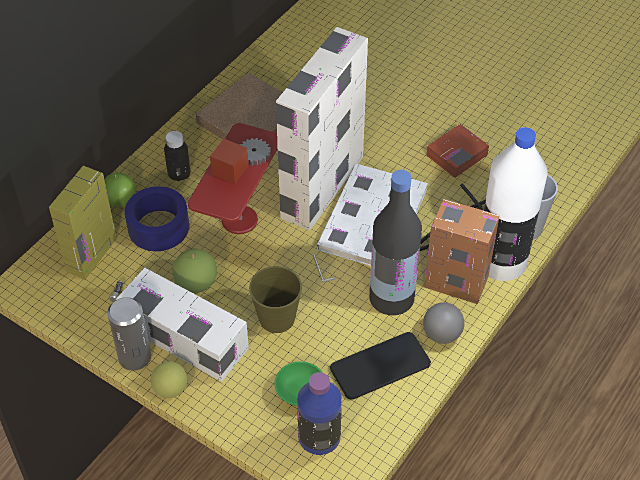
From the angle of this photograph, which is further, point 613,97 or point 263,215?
point 613,97

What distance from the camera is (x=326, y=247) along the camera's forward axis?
6.762ft

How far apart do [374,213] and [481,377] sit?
0.995 metres

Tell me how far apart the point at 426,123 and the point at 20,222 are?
769 mm

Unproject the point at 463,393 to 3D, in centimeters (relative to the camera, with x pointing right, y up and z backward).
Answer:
(35.2, -37.6, -293.9)

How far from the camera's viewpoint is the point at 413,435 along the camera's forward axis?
1846mm

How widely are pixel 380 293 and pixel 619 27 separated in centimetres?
87.3

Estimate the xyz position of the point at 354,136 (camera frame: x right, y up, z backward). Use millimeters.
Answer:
(61, 183, -2118)

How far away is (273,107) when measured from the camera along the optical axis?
2255mm

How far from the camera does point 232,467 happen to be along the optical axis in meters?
2.812

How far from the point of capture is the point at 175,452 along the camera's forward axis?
283.7 centimetres

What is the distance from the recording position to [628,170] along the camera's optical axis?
3399 mm

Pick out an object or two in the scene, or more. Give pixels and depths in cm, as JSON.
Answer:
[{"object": "can", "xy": [129, 333], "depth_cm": 183.4}]

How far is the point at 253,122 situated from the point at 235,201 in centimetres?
30.9

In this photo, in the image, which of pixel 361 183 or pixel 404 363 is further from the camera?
pixel 361 183

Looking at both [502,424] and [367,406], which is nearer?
[367,406]

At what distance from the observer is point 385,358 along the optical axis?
1.924m

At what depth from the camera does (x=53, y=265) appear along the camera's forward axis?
6.732 feet
